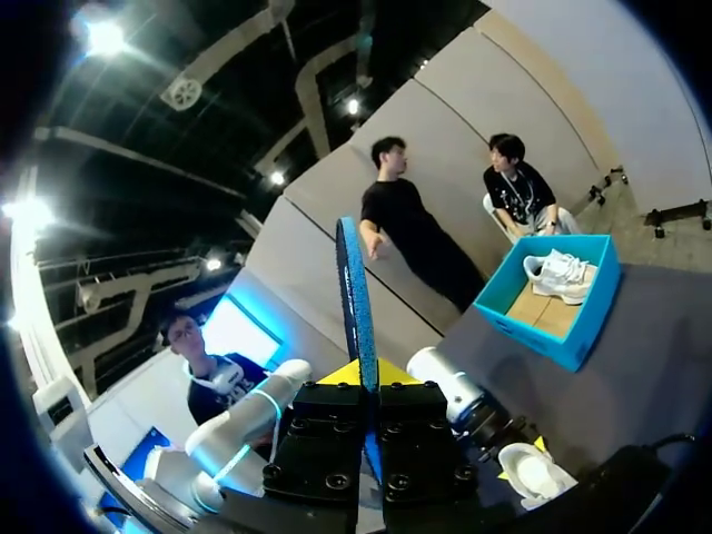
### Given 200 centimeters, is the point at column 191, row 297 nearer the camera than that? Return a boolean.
False

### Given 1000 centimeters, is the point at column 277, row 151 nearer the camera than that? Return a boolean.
True

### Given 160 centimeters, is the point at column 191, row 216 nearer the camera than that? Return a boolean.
False

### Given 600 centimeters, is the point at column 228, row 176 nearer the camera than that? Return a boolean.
True

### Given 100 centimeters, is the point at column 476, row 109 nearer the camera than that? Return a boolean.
False

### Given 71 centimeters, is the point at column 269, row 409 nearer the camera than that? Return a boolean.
True

